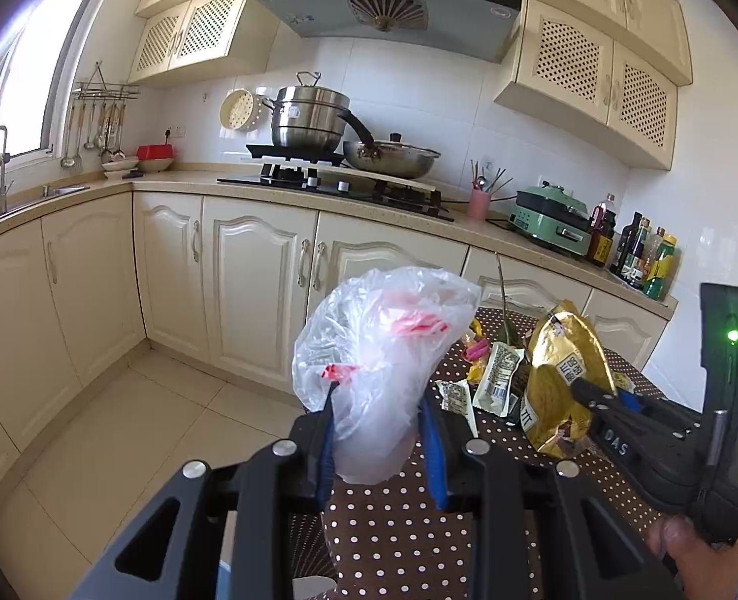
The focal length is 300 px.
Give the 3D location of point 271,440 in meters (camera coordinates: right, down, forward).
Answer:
(-0.346, 0.486, 0.938)

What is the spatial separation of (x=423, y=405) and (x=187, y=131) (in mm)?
1852

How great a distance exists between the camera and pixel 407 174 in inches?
35.77

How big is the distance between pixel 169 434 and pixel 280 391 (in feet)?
1.551

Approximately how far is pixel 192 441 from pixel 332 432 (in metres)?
1.052

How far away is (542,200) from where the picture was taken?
0.811 m

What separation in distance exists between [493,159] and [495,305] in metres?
0.718

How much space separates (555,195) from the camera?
30.84 inches

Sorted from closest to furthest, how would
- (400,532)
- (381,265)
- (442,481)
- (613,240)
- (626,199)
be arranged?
(442,481) → (400,532) → (381,265) → (613,240) → (626,199)

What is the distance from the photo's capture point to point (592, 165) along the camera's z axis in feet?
3.326

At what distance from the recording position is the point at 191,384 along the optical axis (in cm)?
107.3

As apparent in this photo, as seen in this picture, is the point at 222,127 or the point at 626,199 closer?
the point at 626,199

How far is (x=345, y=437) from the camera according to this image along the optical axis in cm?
9.9

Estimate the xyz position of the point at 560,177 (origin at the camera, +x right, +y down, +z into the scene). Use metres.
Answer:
(0.843, -0.560, 1.076)

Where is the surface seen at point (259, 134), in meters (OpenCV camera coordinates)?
(-0.531, -0.801, 1.243)

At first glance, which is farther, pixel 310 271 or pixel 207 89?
pixel 207 89

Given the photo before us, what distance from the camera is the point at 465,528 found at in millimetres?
148

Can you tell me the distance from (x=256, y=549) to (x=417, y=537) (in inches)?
5.87

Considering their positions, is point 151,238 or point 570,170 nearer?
point 151,238

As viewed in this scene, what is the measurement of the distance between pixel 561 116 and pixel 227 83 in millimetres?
1565

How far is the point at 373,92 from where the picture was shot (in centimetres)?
109.3

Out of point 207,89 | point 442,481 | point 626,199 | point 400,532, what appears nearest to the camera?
point 442,481

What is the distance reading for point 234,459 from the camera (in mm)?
828
